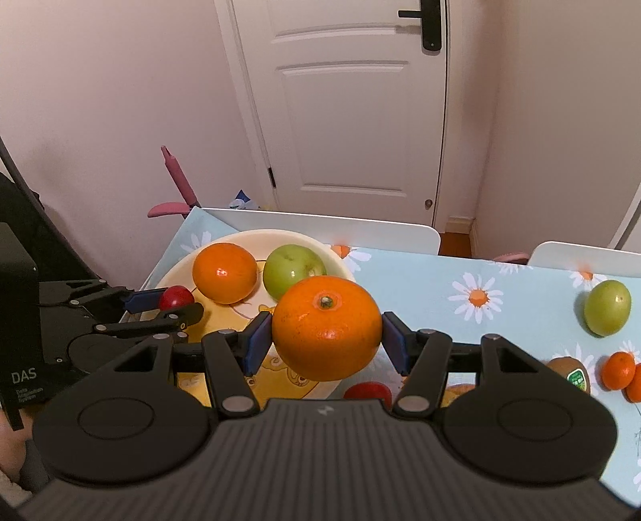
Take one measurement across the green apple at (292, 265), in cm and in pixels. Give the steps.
Actual span ≈ 5.0 cm
Edges: (263, 282), (315, 253)
Span in the image = √((315 − 263)² + (282 − 253)²) = 60 px
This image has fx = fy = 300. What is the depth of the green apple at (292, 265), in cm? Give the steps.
Depth = focal length × actual span / span in the image = 300 × 5.0 / 60 = 25.0 cm
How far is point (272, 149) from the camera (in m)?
1.271
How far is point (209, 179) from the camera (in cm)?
103.8
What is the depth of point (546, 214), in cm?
52.0
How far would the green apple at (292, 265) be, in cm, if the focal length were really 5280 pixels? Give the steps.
Depth = focal length × actual span / span in the image = 5280 × 5.0 / 60 = 440.0 cm
